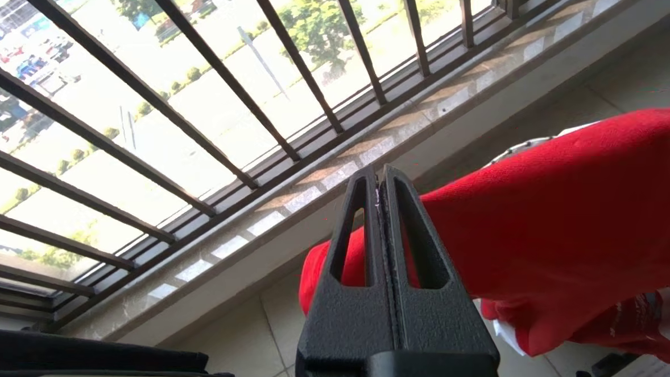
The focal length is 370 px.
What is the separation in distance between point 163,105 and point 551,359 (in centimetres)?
99.2

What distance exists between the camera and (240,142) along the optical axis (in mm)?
896

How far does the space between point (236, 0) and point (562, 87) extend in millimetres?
972

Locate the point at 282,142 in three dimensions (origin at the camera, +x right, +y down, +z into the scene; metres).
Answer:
(-0.128, -0.111, 0.905)

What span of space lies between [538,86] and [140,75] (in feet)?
3.27

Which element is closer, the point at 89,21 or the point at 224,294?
the point at 89,21

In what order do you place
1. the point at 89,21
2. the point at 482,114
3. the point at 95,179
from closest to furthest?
the point at 89,21
the point at 95,179
the point at 482,114

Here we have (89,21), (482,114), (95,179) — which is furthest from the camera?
(482,114)

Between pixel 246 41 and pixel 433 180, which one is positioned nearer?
pixel 246 41

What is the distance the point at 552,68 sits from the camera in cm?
99.6

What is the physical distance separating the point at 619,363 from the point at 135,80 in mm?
977

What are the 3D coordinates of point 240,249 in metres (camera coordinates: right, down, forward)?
(-0.247, 0.159, 0.973)

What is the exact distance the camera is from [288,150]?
3.042ft

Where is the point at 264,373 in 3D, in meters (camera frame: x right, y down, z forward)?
(-0.206, 0.539, 1.070)

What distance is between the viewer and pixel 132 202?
2.912 feet

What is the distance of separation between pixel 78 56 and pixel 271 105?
0.36 metres

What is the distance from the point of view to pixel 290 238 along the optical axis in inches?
40.55

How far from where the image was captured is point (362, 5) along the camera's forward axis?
778mm

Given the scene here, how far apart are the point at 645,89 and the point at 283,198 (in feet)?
3.65

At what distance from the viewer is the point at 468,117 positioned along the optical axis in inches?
38.76

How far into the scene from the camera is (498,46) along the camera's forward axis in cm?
95.2

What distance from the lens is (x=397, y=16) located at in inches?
32.60

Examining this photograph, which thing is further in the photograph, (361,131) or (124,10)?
(361,131)
